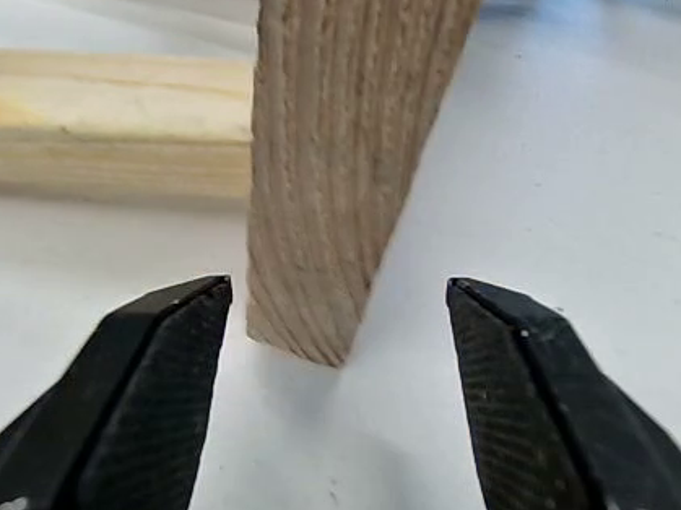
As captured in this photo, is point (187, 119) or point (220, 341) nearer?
point (220, 341)

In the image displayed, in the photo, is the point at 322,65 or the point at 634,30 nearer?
the point at 322,65

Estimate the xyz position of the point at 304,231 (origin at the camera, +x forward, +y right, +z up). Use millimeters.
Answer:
(95, -7, 5)

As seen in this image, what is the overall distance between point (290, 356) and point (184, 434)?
47 mm

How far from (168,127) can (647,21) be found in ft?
0.810

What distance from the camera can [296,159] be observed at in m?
0.087

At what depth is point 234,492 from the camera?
10.0 cm

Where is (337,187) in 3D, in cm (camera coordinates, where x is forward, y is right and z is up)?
(8.8, -0.1, 1.2)

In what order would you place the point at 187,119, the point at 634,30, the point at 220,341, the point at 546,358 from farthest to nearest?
the point at 634,30, the point at 187,119, the point at 220,341, the point at 546,358

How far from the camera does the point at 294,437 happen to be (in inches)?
4.27

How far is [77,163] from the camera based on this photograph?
13.8 centimetres

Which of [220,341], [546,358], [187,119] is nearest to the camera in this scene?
[546,358]

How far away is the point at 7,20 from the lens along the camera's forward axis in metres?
0.219

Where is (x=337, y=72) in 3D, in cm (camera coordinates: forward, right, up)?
(7.6, 0.0, 2.8)

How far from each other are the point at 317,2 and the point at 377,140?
0.022 meters

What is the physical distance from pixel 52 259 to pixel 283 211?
0.077m

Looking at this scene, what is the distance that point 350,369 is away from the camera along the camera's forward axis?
12.0cm

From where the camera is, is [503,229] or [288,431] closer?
[288,431]

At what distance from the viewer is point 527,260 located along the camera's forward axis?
0.142m

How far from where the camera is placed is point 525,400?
62mm

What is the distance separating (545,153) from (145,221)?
0.445 ft

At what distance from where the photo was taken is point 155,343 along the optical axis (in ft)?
0.223

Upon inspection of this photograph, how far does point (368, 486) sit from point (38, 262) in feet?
0.335
